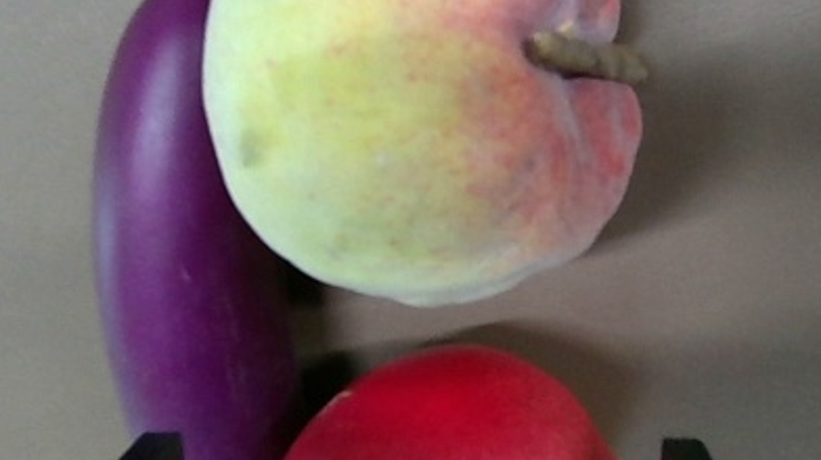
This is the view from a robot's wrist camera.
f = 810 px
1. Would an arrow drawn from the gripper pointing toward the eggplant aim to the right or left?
Left.
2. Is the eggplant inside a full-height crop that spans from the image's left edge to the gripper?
Yes.
